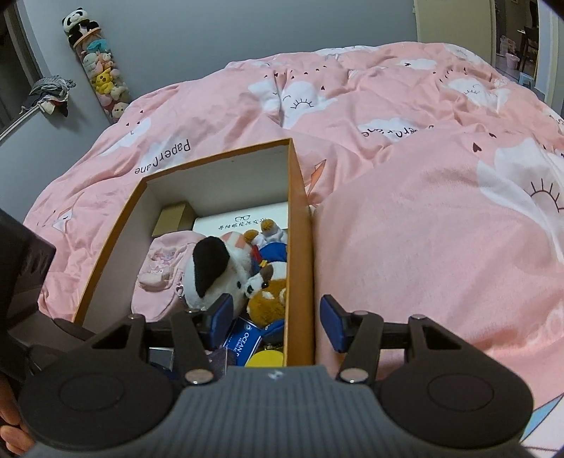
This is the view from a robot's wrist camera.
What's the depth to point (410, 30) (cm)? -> Its depth is about 133.0 cm.
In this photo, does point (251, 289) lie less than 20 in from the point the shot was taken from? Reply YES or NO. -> YES
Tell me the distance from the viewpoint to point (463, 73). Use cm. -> That's 52.1 cm.
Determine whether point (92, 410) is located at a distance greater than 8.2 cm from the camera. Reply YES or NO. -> NO
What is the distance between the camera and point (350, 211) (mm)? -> Roughly 255 mm from the viewpoint.
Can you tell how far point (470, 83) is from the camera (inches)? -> Around 18.4 in.
